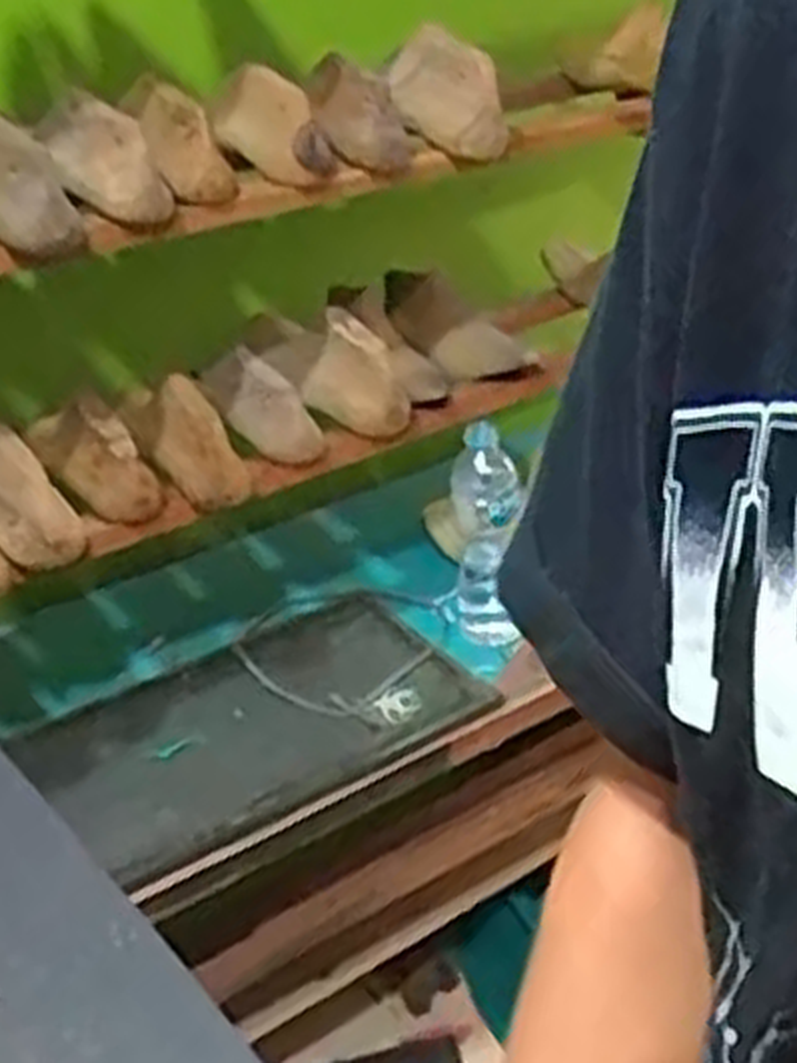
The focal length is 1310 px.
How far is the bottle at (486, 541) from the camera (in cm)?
128.2
